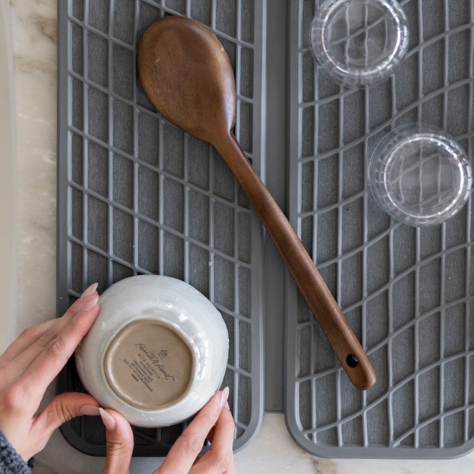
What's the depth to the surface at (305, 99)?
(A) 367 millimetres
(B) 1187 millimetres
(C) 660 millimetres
C
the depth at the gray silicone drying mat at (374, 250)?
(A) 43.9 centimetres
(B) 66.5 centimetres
B
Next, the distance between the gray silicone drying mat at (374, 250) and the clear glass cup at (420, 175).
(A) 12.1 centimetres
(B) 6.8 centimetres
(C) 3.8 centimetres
B
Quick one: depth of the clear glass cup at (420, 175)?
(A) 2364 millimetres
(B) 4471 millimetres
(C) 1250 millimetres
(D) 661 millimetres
D
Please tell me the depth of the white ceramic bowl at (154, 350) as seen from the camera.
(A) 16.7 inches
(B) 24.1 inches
B
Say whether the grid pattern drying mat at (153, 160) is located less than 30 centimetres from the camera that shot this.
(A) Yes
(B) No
B
